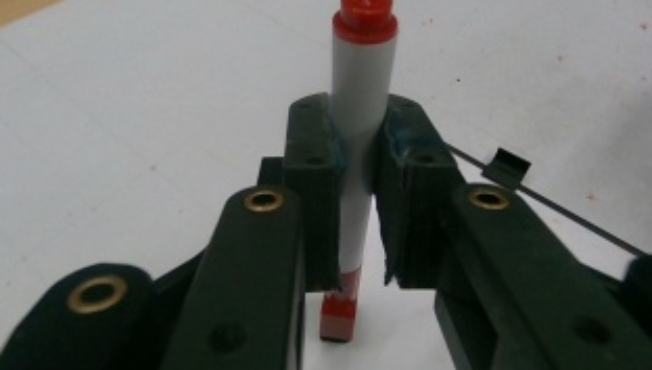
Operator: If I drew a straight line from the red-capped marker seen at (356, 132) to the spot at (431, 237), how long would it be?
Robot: 0.027 metres
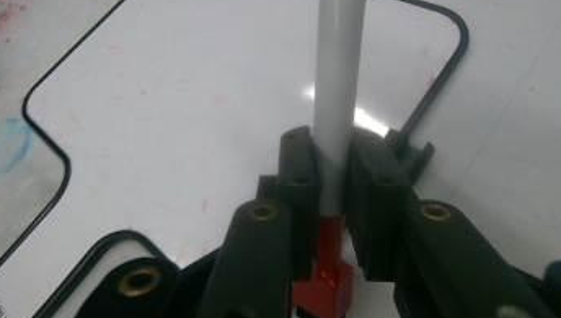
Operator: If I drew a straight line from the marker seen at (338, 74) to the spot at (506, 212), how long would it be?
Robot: 0.081 metres
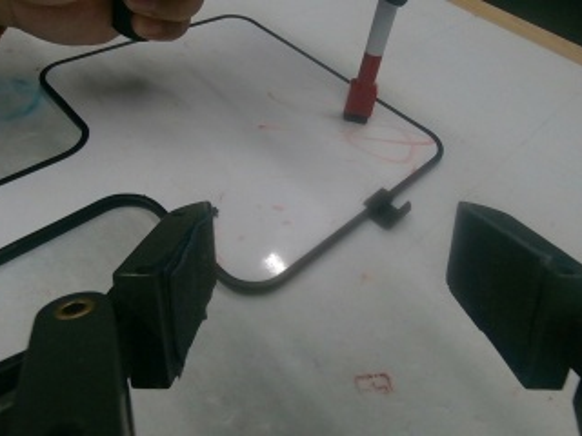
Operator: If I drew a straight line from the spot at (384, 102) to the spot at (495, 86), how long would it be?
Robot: 0.100 metres
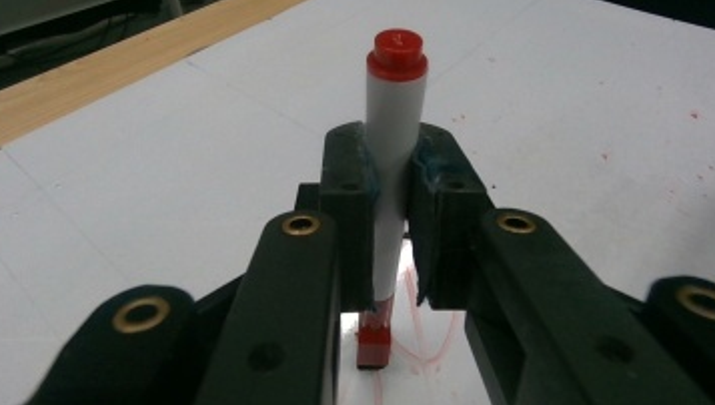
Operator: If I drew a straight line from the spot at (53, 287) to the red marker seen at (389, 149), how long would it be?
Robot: 0.168 metres
